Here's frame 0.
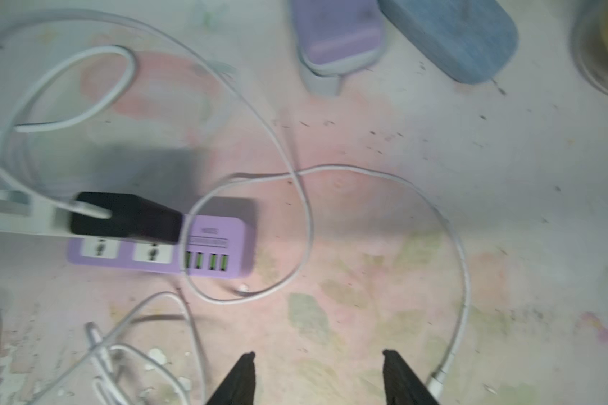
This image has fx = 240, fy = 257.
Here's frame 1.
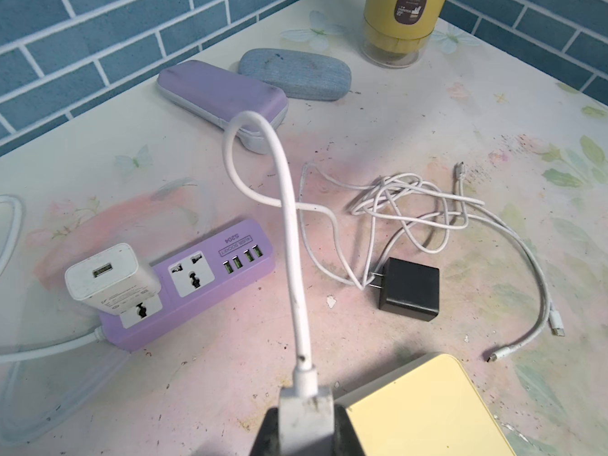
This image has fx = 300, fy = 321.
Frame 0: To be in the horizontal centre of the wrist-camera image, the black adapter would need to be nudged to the right.
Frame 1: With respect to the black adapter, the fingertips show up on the left side of the frame.
